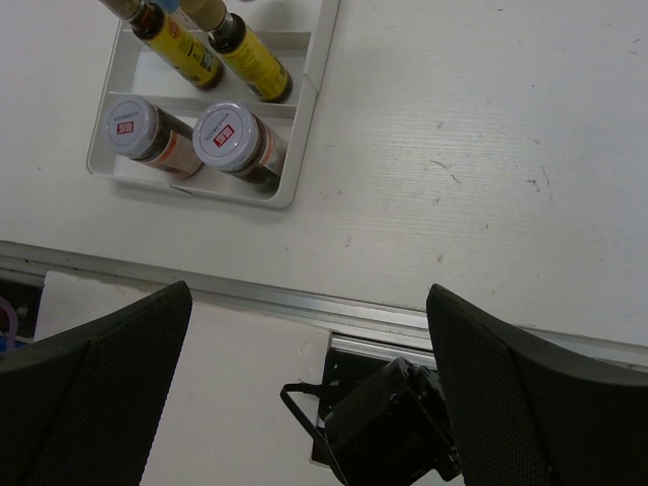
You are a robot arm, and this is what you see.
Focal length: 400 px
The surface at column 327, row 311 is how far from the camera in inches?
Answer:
I'd estimate 15.9 in.
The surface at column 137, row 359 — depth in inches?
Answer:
Depth: 4.2 in.
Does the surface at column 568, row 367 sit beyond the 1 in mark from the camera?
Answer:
yes
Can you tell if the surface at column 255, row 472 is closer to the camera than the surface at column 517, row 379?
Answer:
no
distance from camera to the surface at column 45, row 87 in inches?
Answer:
About 23.0 in.
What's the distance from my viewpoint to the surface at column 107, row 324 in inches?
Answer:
It's about 3.9 in away.
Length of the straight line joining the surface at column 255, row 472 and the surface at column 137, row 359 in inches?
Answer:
approx 14.2 in
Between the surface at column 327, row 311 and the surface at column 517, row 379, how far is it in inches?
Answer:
I'd say 13.0 in.
